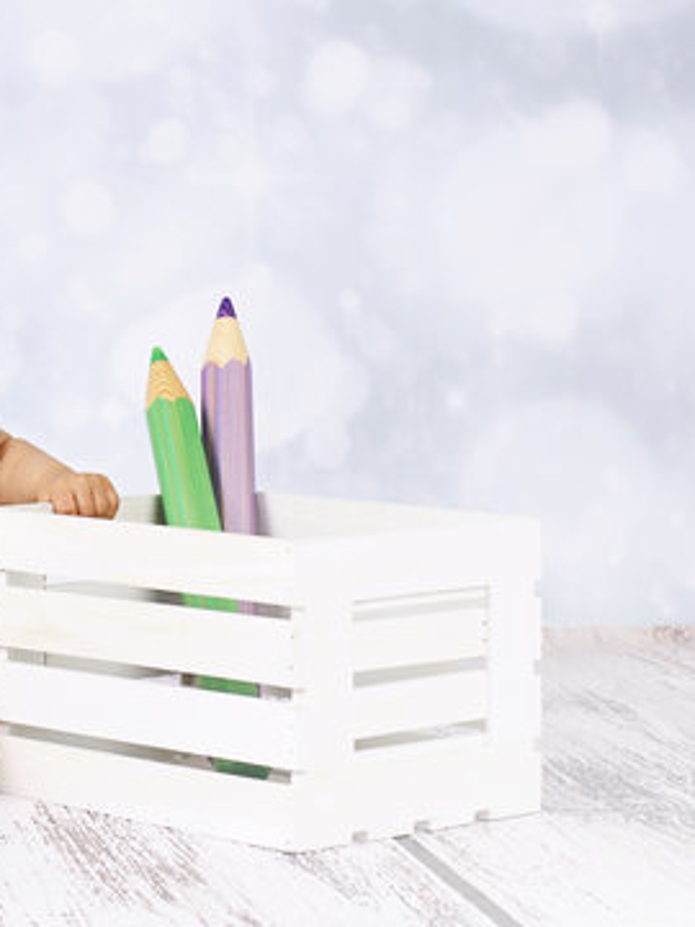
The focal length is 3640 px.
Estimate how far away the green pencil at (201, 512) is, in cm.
192.4
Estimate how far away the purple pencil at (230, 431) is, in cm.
193.5
